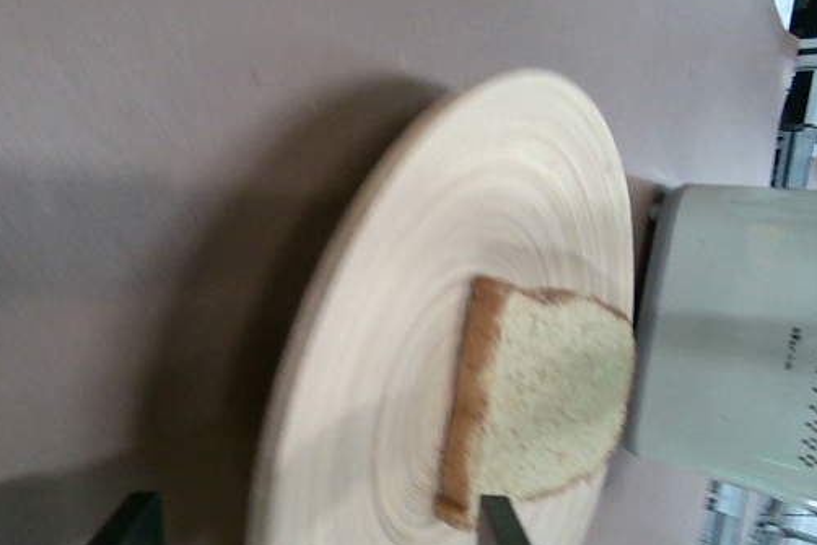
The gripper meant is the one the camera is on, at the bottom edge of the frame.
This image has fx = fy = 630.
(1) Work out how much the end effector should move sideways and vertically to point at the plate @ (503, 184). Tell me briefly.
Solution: Jog 7.1 centimeters to the right and 10.2 centimeters up.
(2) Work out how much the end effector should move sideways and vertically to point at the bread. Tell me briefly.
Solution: Jog 9.6 centimeters to the right and 2.4 centimeters up.
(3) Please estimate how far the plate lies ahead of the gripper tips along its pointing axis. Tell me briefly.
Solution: 10.9 centimeters more.
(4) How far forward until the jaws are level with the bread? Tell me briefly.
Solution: The bread is 12.9 centimeters ahead.
